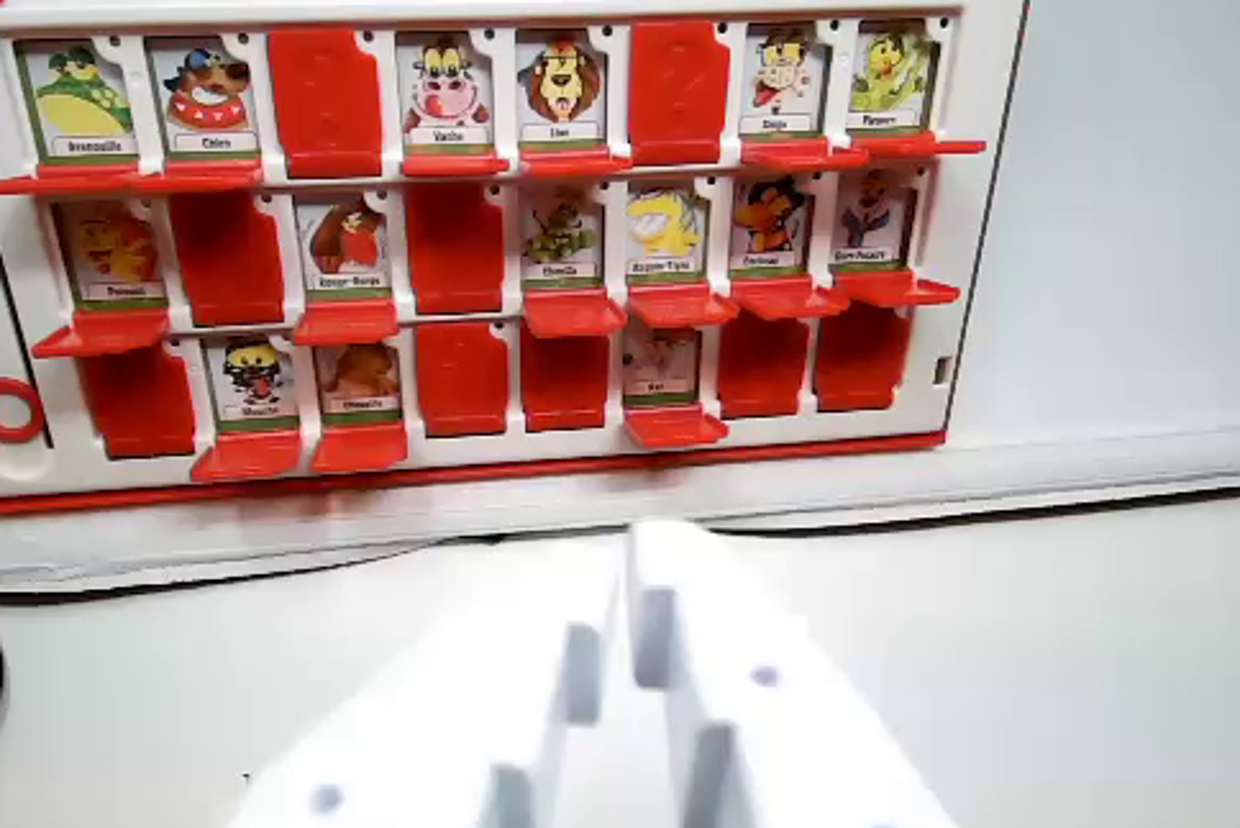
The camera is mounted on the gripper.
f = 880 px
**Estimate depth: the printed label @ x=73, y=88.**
23 centimetres

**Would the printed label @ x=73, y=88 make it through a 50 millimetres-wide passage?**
yep

